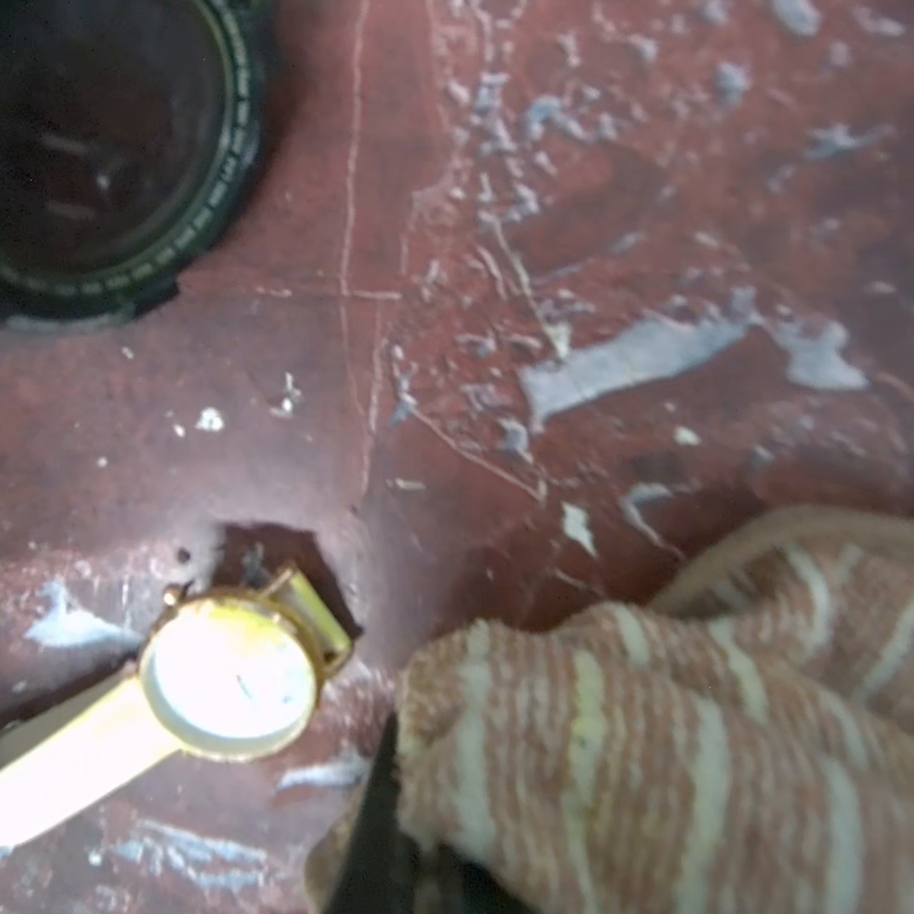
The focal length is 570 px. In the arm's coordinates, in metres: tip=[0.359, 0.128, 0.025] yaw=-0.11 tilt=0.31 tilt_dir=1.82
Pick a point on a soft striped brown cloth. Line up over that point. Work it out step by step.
Soft striped brown cloth: at (904, 726)
Where the gripper would land: (432, 694)
Gap right in the image ≈ 0.069 m
Gap up in the image ≈ 0.012 m (as if seen from straight overhead; perspective puts the point's pixel below the landing spot)
Image right, in the arm's axes = (cos(yaw), sin(yaw)) = (cos(-0.11), sin(-0.11)) = (0.994, -0.110)
Image up, in the arm's axes = (-sin(yaw), cos(yaw)) = (0.110, 0.994)
Move = gap right · image right + gap up · image up = 0.069 · (0.994, -0.110) + 0.012 · (0.110, 0.994) = (0.070, 0.004) m
Goal = tip + move = (0.359, 0.128) + (0.070, 0.004) = (0.429, 0.132) m
Distance to move = √(0.070² + 0.004²) = 0.070 m
Lined up already (within 0.02 m)? 0.070 ≥ 0.02, so no
